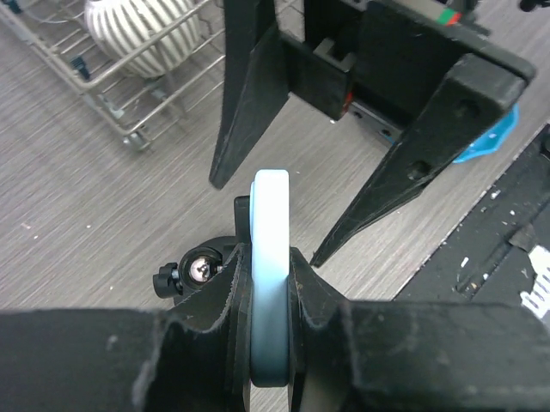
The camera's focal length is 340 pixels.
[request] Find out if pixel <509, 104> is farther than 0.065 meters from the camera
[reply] yes
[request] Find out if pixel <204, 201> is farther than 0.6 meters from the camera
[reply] no
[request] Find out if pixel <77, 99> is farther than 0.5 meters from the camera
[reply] no
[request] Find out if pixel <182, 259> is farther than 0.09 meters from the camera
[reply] yes
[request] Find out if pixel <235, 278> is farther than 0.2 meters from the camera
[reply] no
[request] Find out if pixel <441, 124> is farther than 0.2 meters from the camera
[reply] no
